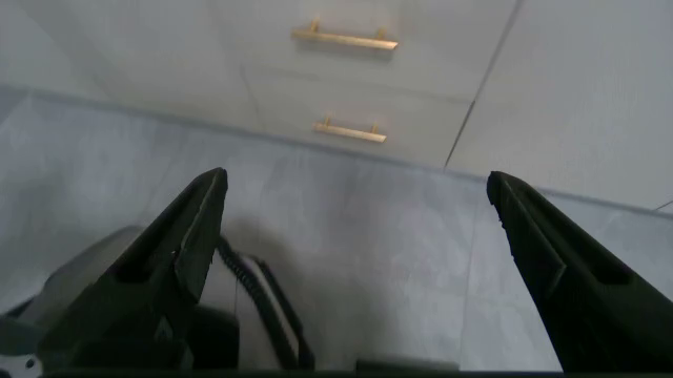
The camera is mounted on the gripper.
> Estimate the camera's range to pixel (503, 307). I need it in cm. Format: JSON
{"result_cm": 66.3}
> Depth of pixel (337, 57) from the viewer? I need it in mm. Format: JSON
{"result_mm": 553}
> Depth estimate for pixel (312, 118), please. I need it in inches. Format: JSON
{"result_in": 28.9}
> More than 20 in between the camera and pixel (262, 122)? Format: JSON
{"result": true}
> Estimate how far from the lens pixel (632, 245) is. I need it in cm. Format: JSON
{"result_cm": 68.6}
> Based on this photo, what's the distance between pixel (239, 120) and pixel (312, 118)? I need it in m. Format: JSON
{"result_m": 0.207}
